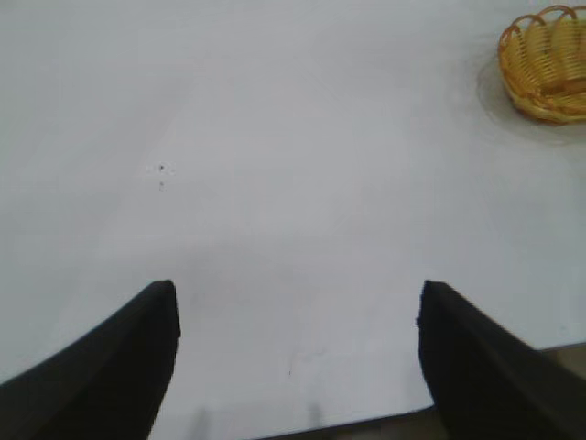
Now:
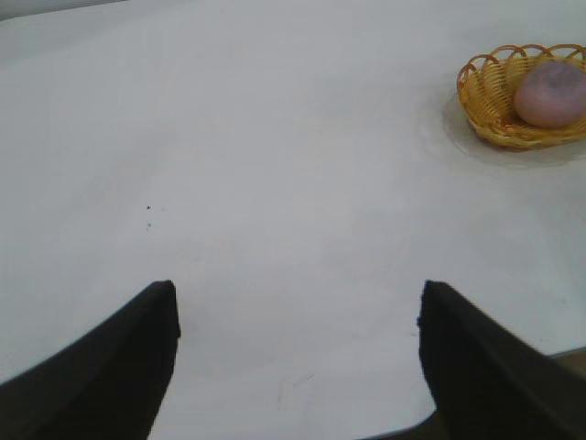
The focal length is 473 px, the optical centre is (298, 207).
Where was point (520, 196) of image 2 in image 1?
[555, 176]
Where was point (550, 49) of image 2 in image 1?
out of view
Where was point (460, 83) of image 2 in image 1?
[501, 46]
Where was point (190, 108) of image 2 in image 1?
[206, 58]
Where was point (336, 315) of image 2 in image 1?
[349, 292]
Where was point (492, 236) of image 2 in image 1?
[520, 217]
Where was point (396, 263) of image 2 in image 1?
[415, 240]
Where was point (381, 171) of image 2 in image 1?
[406, 140]
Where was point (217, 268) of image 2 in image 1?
[227, 233]
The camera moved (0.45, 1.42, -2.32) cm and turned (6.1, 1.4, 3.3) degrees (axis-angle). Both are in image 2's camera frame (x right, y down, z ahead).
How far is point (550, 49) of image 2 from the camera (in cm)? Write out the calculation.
Same point in image 1: out of view, so can't triangulate
Depth by eye ~ 49.1 cm
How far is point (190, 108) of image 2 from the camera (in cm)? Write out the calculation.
Same point in image 1: (206, 58)
Lens distortion: small
Without the rotation = (206, 58) rotated by (-6.1, -1.4, -3.3) degrees = (190, 117)
Shift in y = 117 - 108 = 9 px, too small to triangulate
Depth by eye ~ 51.5 cm
